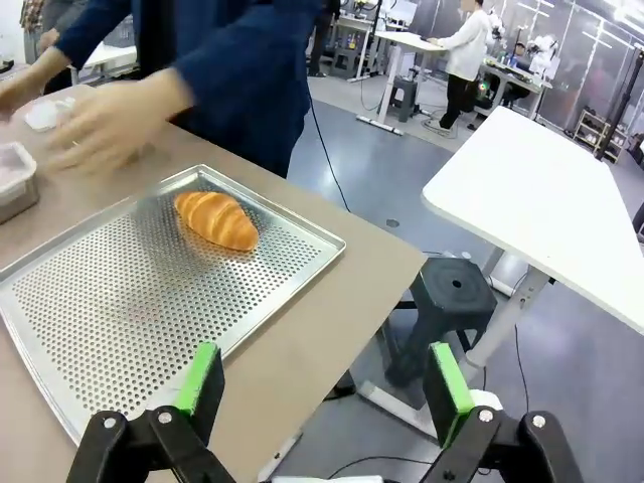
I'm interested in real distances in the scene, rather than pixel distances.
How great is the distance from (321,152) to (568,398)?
2.28 m

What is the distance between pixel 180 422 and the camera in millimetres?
85

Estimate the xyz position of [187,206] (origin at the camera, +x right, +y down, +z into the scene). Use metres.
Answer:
(-0.182, -0.056, 0.465)

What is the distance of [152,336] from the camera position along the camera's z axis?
0.35 metres

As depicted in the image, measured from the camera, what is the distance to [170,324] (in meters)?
0.37

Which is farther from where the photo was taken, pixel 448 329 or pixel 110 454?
pixel 448 329

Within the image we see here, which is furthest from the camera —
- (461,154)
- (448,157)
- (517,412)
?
(448,157)

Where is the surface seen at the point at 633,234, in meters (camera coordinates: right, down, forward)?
(0.890, -0.039, 0.771)

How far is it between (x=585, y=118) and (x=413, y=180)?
14.618 feet

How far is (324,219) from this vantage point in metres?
0.56

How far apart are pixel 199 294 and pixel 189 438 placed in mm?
342

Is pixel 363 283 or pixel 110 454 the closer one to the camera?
pixel 110 454

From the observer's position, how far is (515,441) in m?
0.08

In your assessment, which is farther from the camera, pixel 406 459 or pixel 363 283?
pixel 406 459

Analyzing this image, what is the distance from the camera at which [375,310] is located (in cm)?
43.3

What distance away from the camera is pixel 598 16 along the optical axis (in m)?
3.59

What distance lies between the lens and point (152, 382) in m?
0.31

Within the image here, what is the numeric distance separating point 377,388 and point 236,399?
105.3cm

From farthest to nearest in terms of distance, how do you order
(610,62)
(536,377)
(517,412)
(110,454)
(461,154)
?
(610,62)
(536,377)
(517,412)
(461,154)
(110,454)

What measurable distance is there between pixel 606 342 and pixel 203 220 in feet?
7.44

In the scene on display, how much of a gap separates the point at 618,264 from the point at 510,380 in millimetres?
955

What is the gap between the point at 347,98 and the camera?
387.5 cm

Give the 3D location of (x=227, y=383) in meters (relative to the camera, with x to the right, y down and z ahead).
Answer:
(-0.092, 0.131, 0.329)
